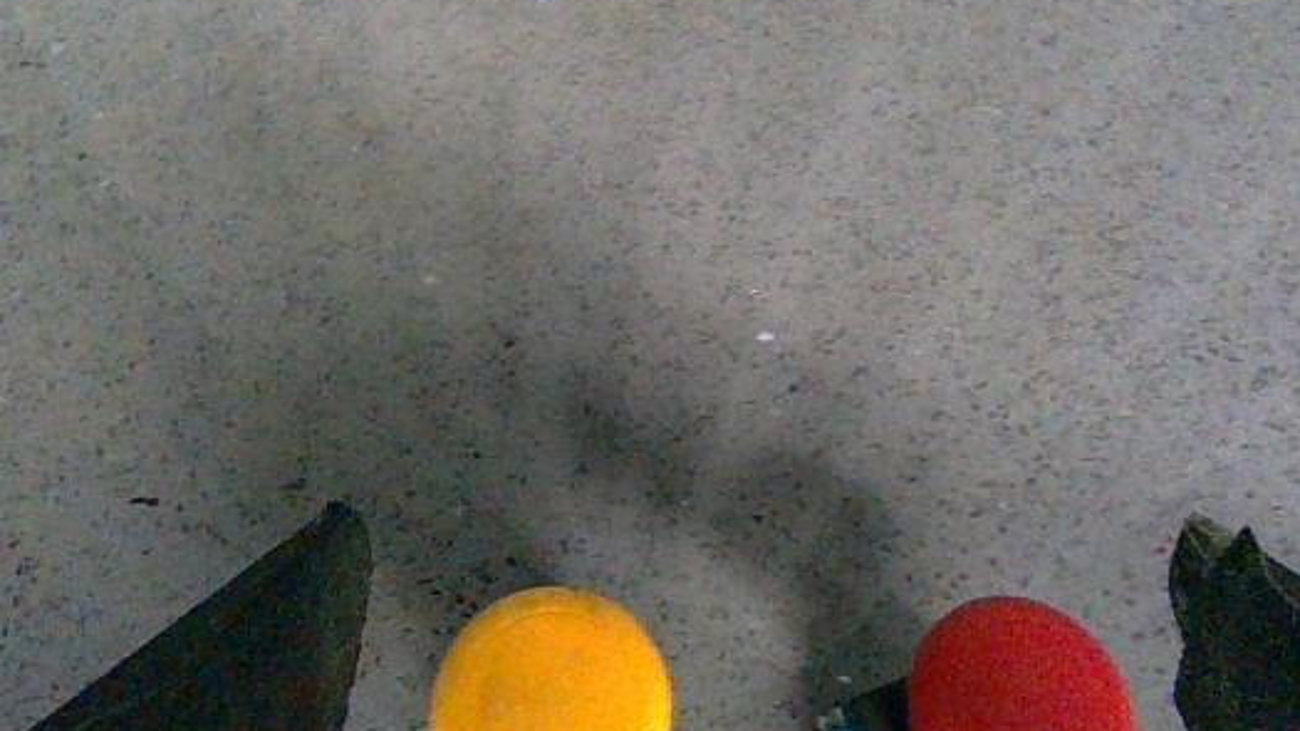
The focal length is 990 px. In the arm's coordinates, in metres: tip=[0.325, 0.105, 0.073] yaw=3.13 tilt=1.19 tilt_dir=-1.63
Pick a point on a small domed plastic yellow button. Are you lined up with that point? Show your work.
Small domed plastic yellow button: at (553, 714)
Going straight down, the gripper lands at: (675, 723)
Offset right in the image: about -0.018 m
Offset up in the image: about 0.000 m
Image right, in the arm's axes = (cos(yaw), sin(yaw)) = (cos(3.13), sin(3.13)) = (-1.000, 0.012)
Image up, in the arm's axes = (-sin(yaw), cos(yaw)) = (-0.012, -1.000)
Move = offset right * image right + offset up * image up = -0.018 * (-1.000, 0.012) + 0.000 * (-0.012, -1.000) = (0.018, 0.000) m
Target = tip + move = (0.325, 0.105) + (0.018, 0.000) = (0.343, 0.105) m
Length of the move = sqrt(0.018^2 + 0.000^2) = 0.018 m
Lined up (within 0.02 m)? 0.018 < 0.02, so yes
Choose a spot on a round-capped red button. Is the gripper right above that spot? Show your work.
Round-capped red button: at (1021, 714)
Going straight down, the gripper lands at: (675, 723)
Offset right in the image: about 0.056 m
Offset up in the image: about 0.003 m
Image right, in the arm's axes = (cos(yaw), sin(yaw)) = (cos(3.13), sin(3.13)) = (-1.000, 0.012)
Image up, in the arm's axes = (-sin(yaw), cos(yaw)) = (-0.012, -1.000)
Move = offset right * image right + offset up * image up = 0.056 * (-1.000, 0.012) + 0.003 * (-0.012, -1.000) = (-0.056, -0.002) m
Target = tip + move = (0.325, 0.105) + (-0.056, -0.002) = (0.269, 0.103) m
Length of the move = sqrt((-0.056)^2 + (-0.002)^2) = 0.056 m
Lined up (within 0.02 m)? 0.056 >= 0.02, so no
